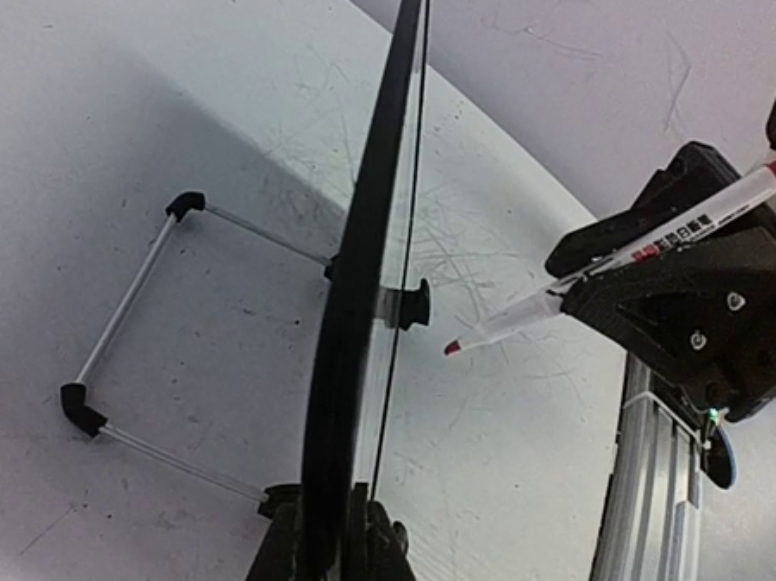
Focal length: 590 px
| the red marker located at (609, 262) L/R of the gripper | right |
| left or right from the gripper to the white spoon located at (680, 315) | not in this picture |
